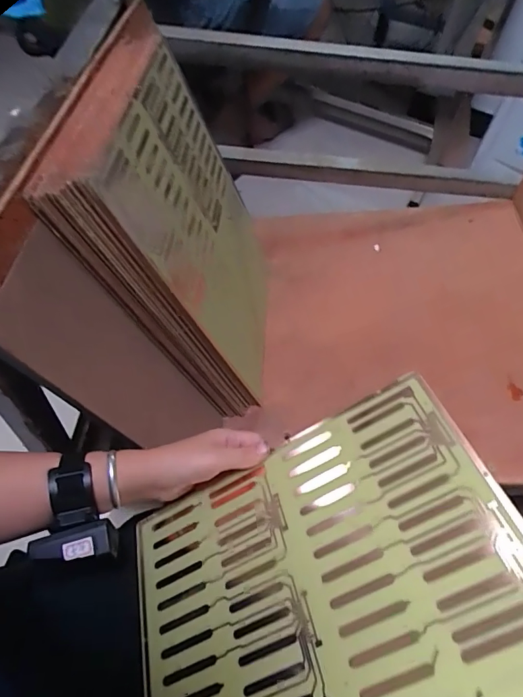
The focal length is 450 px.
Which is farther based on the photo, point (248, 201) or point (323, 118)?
point (323, 118)

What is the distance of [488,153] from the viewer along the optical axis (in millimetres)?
1612

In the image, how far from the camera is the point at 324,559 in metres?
0.361

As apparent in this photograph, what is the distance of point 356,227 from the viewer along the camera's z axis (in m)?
0.936

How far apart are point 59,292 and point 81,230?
2.53 inches

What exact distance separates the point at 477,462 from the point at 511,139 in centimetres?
156.7

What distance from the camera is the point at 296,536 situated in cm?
38.5

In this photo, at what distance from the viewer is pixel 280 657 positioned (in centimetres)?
33.6

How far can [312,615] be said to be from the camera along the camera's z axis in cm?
34.1

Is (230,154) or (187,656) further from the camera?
(230,154)

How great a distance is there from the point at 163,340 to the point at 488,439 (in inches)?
19.16

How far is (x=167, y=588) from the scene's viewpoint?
0.417 metres

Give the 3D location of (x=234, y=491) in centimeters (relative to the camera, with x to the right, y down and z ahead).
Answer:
(-2.7, 14.1, 44.2)

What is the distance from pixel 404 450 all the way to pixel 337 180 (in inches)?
27.54

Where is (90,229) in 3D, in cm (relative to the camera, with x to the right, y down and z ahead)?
(-16.6, -11.5, 43.2)

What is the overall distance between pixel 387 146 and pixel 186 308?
1.438 metres

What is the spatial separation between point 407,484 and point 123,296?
1.167ft

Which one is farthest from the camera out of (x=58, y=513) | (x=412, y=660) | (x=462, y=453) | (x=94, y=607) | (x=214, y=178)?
(x=214, y=178)

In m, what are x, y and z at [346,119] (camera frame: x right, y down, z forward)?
(0.317, -0.850, 1.656)

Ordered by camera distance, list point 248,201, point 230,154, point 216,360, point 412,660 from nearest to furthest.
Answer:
1. point 412,660
2. point 216,360
3. point 230,154
4. point 248,201

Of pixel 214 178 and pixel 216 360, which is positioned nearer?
pixel 216 360

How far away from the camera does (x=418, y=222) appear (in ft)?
2.969

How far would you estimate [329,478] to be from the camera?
0.399m
